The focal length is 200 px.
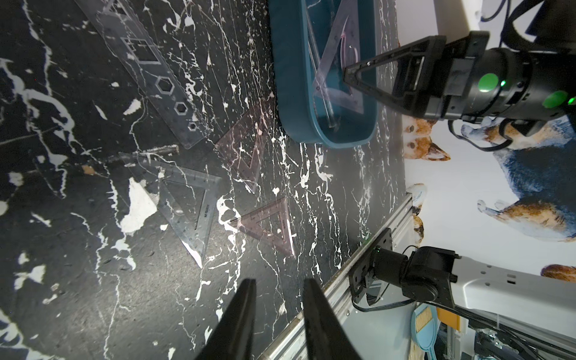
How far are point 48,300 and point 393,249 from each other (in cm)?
61.8

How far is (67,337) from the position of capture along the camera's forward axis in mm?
139

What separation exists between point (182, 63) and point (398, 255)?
490mm

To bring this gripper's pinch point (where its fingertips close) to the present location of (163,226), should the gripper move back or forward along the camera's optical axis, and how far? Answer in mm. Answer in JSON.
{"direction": "forward", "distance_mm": 81}

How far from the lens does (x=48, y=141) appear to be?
0.425 ft

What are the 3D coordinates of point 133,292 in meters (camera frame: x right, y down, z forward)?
(-0.120, 0.089, 0.164)

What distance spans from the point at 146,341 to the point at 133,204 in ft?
0.366

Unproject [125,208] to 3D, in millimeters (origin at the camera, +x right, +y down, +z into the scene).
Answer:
(-123, 24, 158)

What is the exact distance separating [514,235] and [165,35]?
2.647 feet

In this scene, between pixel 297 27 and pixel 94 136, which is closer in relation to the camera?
pixel 94 136

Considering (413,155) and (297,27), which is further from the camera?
(413,155)

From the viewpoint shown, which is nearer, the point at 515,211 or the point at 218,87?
the point at 218,87

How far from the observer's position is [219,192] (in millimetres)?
211

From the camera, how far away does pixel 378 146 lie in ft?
1.544

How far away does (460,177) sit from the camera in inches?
21.85

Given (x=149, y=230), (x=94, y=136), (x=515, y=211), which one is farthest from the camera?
(x=515, y=211)

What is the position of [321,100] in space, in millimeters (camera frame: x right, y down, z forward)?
(63, -110, 314)

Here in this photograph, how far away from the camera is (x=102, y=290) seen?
5.92 inches

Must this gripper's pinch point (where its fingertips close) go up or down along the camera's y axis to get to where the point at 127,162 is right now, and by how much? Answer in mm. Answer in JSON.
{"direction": "up", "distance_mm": 60}

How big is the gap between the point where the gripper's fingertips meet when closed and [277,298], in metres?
0.206

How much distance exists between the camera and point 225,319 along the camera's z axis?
68 millimetres

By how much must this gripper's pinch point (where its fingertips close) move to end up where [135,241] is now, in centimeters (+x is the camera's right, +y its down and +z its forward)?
(-11.8, 0.0, 6.8)

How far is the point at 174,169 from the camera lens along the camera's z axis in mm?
180

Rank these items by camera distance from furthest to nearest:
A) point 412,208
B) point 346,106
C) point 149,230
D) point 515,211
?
point 412,208 > point 515,211 > point 346,106 > point 149,230

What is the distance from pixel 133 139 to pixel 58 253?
0.087 m

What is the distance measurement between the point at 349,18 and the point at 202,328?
42.5 centimetres

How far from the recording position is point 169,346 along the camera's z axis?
0.183 metres
